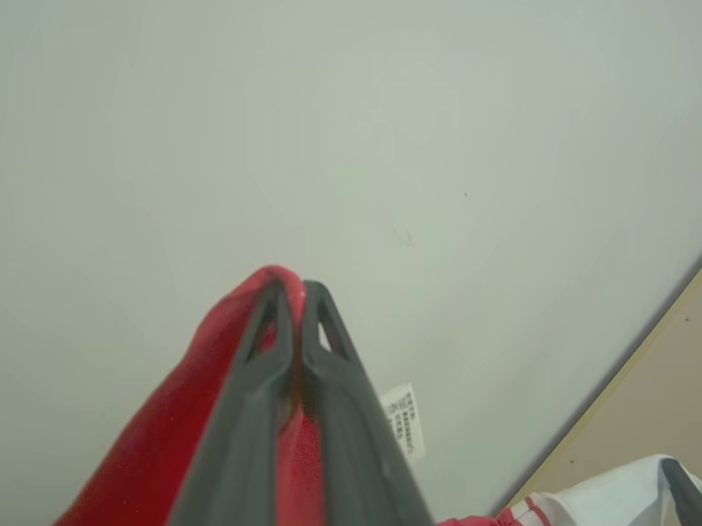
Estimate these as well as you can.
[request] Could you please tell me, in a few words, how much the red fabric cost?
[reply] Can't tell from the photo.
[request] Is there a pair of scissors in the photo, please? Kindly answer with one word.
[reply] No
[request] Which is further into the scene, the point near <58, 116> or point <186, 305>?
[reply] Point <186, 305>, I'd say.
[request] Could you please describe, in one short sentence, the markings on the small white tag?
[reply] The small white tag has rows of dark, blocky marks on it.
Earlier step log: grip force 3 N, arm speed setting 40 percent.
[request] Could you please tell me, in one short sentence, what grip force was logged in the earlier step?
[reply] The logged grip force was 3 N.
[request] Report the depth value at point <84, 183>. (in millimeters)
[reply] It's roughly 362 mm from the lens.
